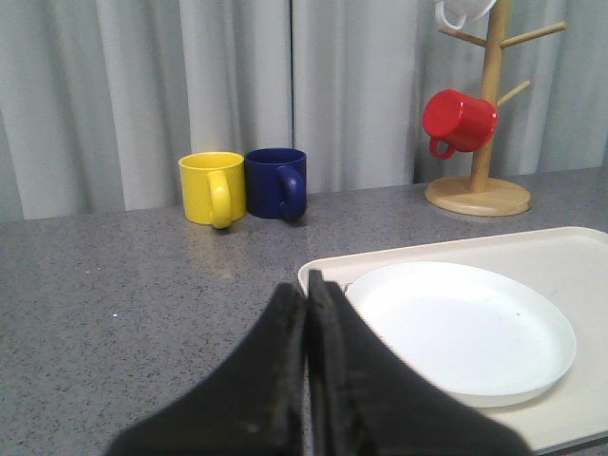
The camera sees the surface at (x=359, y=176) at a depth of 76.2 centimetres.
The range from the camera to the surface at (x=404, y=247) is 56.1 centimetres.
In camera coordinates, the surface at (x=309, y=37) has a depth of 65.4 centimetres.
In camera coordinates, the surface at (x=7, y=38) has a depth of 58.2 centimetres.
